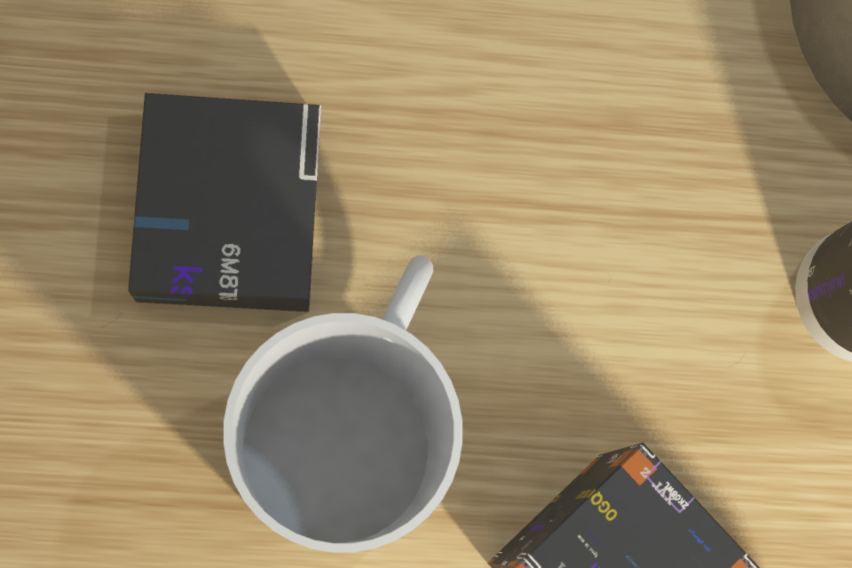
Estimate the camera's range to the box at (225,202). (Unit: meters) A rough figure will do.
Around 0.57 metres.
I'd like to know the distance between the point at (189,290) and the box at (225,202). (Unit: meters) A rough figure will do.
Around 0.04 metres.
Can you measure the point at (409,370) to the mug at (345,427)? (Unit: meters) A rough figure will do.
Around 0.06 metres.
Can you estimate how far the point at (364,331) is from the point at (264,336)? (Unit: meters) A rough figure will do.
Around 0.10 metres.
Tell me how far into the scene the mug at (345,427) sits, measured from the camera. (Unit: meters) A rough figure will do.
Around 0.58 metres.
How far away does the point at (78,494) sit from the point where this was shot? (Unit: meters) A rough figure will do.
Around 0.57 metres.
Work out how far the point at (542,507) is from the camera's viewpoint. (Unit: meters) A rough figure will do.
Around 0.58 metres.
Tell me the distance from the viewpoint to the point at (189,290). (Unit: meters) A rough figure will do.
Around 0.56 metres.
